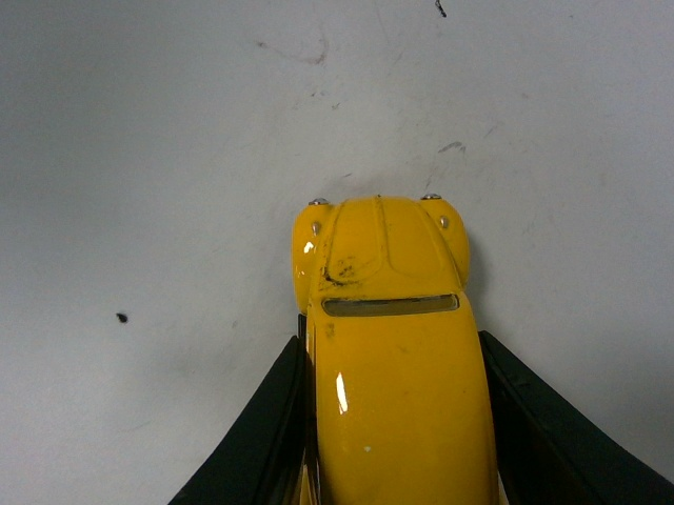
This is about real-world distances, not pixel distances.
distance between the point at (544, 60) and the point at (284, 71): 92 millimeters
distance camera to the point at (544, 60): 148 millimeters
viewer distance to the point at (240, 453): 66 millimeters
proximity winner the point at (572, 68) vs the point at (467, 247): the point at (467, 247)
